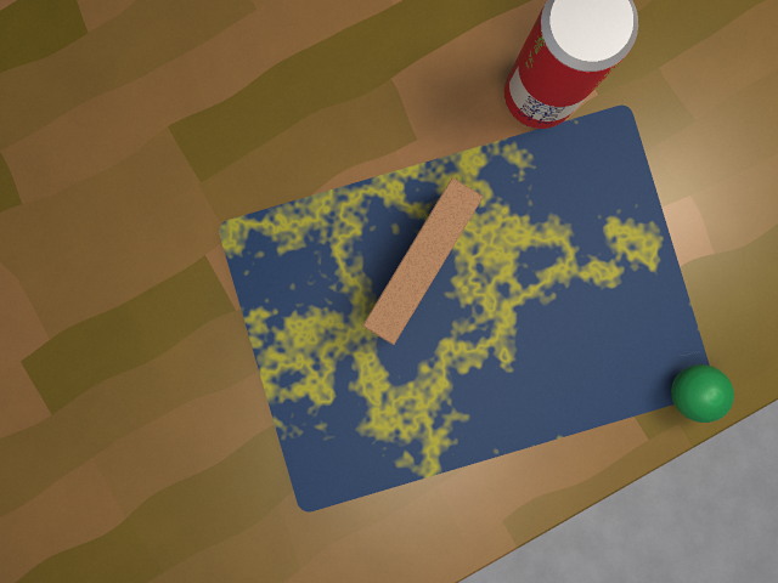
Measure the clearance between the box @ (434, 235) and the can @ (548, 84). 7.0 cm
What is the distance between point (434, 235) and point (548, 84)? 11.3 cm
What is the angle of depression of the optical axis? 89 degrees
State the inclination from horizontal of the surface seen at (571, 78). 90 degrees
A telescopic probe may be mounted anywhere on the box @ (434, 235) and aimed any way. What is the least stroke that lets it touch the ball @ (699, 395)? 18.1 cm
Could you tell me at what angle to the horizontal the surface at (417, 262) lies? 0 degrees
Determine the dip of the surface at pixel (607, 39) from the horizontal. 0 degrees
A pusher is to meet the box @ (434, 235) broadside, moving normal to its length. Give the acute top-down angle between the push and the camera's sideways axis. 32 degrees
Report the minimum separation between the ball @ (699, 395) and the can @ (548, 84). 19.3 cm
